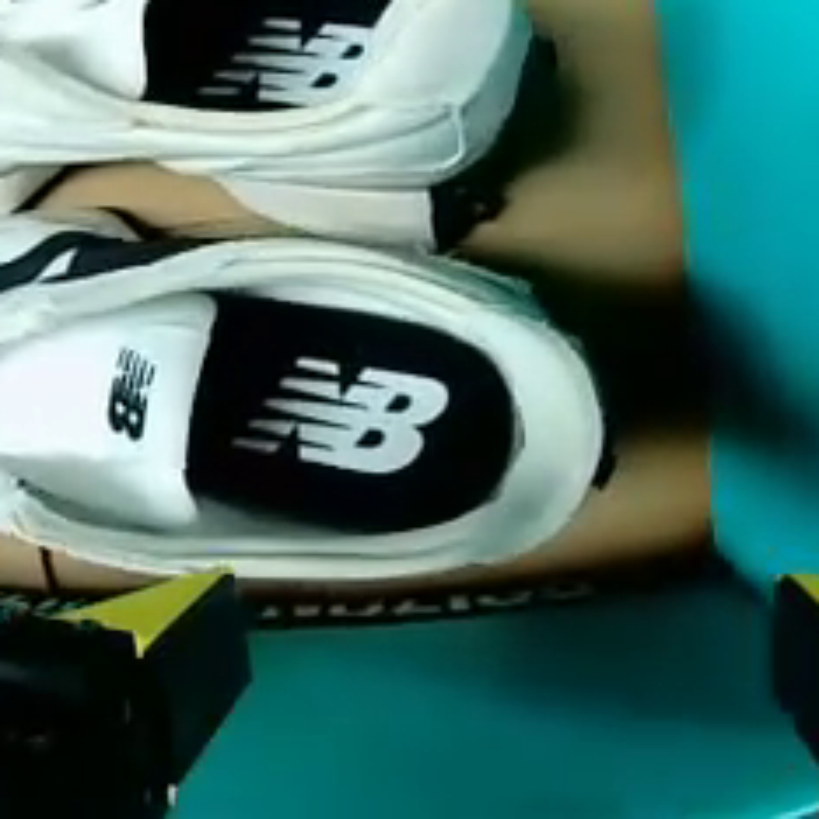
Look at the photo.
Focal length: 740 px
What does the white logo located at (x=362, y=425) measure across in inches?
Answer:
1.0 in
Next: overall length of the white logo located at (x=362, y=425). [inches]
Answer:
1.8 in
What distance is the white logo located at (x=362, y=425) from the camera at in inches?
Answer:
7.8 in
